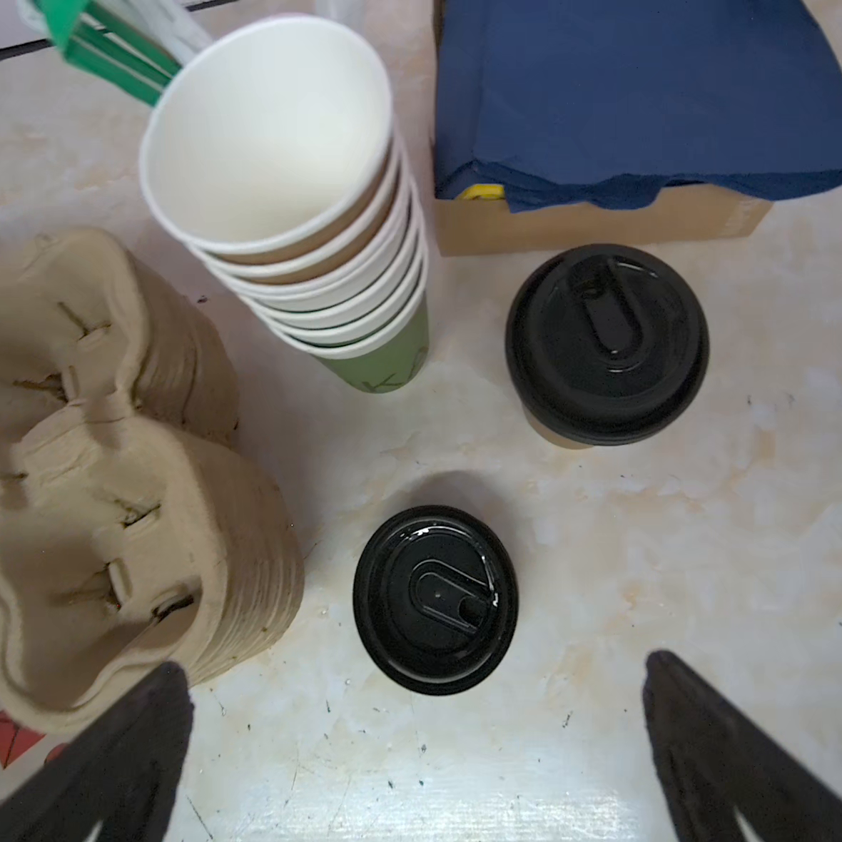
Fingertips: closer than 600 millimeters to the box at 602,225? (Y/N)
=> Y
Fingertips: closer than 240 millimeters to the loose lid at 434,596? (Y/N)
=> Y
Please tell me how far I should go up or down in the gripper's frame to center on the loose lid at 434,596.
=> 124 millimeters down
